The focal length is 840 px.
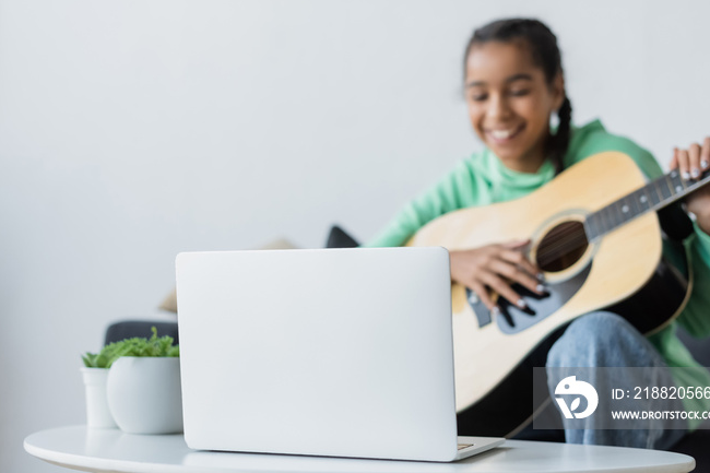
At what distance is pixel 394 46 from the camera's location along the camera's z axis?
244cm

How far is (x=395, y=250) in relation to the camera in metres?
0.75

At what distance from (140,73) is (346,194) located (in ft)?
2.69

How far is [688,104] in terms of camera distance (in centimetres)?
208

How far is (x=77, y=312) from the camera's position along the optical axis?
270cm

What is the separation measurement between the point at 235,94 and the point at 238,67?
87mm

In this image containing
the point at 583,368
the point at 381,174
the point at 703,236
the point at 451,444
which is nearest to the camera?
the point at 451,444

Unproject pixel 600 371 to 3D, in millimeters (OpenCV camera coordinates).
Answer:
(481, 266, 1647)

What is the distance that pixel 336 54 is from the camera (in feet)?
8.21

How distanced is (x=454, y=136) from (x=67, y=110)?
4.28ft

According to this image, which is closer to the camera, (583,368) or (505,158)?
(583,368)

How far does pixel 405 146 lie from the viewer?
2.39 metres

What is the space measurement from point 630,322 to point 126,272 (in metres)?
1.54

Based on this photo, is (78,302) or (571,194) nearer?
(571,194)

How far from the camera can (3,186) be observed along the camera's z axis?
280cm

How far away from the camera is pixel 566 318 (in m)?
1.91

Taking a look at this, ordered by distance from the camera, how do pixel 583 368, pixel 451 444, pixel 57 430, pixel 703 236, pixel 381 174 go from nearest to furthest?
pixel 451 444 < pixel 57 430 < pixel 583 368 < pixel 703 236 < pixel 381 174

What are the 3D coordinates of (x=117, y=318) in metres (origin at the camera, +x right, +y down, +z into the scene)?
(-0.75, 0.26, 2.66)

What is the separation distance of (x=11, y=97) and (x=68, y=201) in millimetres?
419

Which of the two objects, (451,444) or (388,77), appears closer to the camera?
(451,444)

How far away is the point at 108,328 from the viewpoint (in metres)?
2.01

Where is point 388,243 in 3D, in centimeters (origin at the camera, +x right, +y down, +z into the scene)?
(9, 2, 235)

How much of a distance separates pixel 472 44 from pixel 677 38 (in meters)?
0.53
